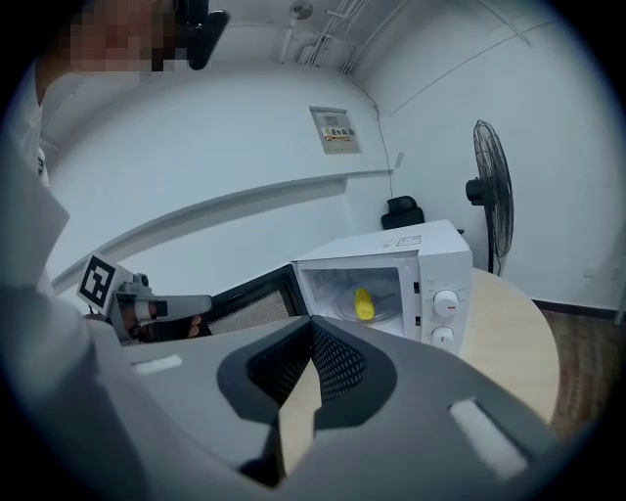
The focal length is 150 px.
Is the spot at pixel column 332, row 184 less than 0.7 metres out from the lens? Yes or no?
No.

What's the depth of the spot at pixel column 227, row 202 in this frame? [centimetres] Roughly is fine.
Roughly 104 centimetres.

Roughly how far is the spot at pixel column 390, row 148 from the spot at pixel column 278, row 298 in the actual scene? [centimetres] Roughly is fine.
Roughly 185 centimetres.

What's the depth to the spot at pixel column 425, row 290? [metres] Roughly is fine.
Roughly 0.20 metres.

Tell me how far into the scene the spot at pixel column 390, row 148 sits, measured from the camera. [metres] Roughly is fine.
Roughly 1.36 metres.

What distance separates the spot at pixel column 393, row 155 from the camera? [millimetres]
Roughly 1366 millimetres.

